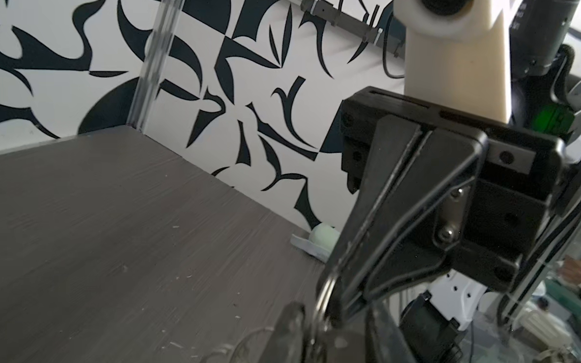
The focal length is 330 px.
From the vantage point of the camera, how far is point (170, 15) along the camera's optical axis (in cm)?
81.2

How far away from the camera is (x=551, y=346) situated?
2.379ft

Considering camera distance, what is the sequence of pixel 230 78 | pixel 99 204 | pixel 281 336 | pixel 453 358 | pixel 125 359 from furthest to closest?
pixel 230 78
pixel 99 204
pixel 453 358
pixel 125 359
pixel 281 336

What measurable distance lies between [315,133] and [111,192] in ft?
1.411

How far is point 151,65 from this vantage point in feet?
2.817

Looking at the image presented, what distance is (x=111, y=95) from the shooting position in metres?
0.823

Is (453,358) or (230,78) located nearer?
(453,358)

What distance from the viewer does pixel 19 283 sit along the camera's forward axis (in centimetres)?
46.7

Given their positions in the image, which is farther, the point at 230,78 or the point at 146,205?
the point at 230,78

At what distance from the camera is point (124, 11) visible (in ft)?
2.387

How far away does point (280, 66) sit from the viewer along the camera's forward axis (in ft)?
2.548

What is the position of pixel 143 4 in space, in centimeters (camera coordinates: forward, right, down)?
(75.6, -33.2, -38.3)

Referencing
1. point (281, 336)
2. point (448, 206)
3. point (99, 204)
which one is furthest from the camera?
point (99, 204)

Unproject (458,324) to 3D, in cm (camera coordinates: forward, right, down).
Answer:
(45.3, 23.3, 18.0)

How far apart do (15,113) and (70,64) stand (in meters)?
0.123

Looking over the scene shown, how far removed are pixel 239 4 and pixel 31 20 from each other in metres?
0.386

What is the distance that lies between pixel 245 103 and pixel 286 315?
0.779 meters

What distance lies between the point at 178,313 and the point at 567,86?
511 mm

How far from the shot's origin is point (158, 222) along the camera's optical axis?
639mm

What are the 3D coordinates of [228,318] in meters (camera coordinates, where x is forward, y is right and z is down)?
(0.529, -0.085, 0.182)

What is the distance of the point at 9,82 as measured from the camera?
615 mm

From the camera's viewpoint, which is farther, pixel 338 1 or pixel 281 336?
pixel 338 1

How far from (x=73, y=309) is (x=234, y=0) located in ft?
2.097
